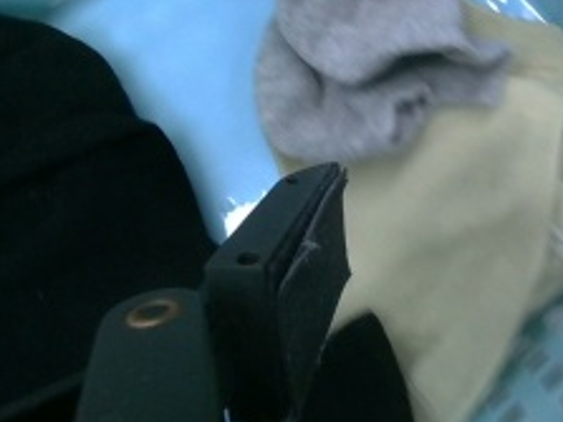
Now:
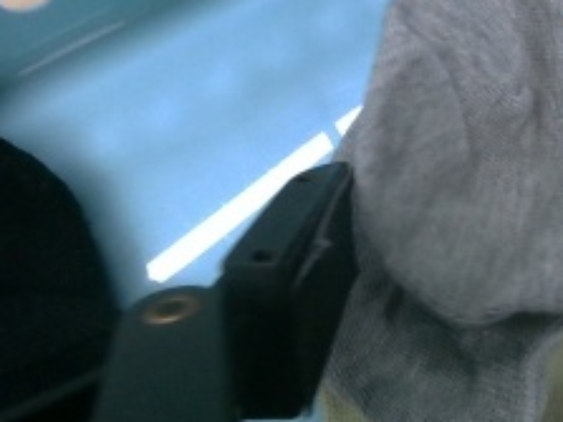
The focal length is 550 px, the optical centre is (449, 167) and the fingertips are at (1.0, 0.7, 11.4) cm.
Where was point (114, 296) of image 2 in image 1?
[142, 121]
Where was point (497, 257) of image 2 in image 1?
[370, 47]
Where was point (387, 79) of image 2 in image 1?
out of view
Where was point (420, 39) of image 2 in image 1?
out of view
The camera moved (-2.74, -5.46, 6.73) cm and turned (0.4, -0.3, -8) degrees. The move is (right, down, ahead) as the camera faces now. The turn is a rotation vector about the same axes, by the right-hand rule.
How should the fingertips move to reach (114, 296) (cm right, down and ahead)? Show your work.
Match in image 1: (142, 121)
Lens distortion: small
Without the rotation = (142, 121) rotated by (-0.4, 0.3, 8) degrees = (155, 83)
Parallax in y = 83 - 296 = -213 px
Pixels from centre = 83 - 167 = -84 px
Depth = (focal length * move down - pixels from centre * move ahead) / parallax = (550 * (-5.46) - (-84) * 6.73) / (-213) = (-3003 - (-565.32)) / (-213) = -2437.68 / (-213) = 11.4 cm
Right of the camera = (x - centre x) * depth / focal length = (114 - 449) * 11.4 / 550 = -6.9 cm
Down from the camera = (y - centre y) * depth / focal length = (296 - 167) * 11.4 / 550 = 2.7 cm
From the fingertips = (right, down, depth) - fingertips = (-6.9, 2.7, 11.4) - (1.0, 0.7, 11.4) = (-7.9, 2.0, 0.0) cm
Would closing now pinch that exact spot? no
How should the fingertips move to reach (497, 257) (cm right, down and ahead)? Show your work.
Match in image 1: (370, 47)
Lens distortion: small
Without the rotation = (370, 47) rotated by (-0.4, 0.3, 8) degrees = (390, 41)
Parallax in y = 41 - 257 = -216 px
Pixels from centre = 41 - 167 = -126 px
Depth = (focal length * move down - pixels from centre * move ahead) / parallax = (550 * (-5.46) - (-126) * 6.73) / (-216) = (-3003 - (-847.98)) / (-216) = -2155.02 / (-216) = 10.0 cm
Right of the camera = (x - centre x) * depth / focal length = (497 - 449) * 10.0 / 550 = 0.9 cm
Down from the camera = (y - centre y) * depth / focal length = (257 - 167) * 10.0 / 550 = 1.6 cm
From the fingertips = (right, down, depth) - fingertips = (0.9, 1.6, 10.0) - (1.0, 0.7, 11.4) = (-0.1, 0.9, -1.4) cm
Would closing now pinch that exact spot? yes
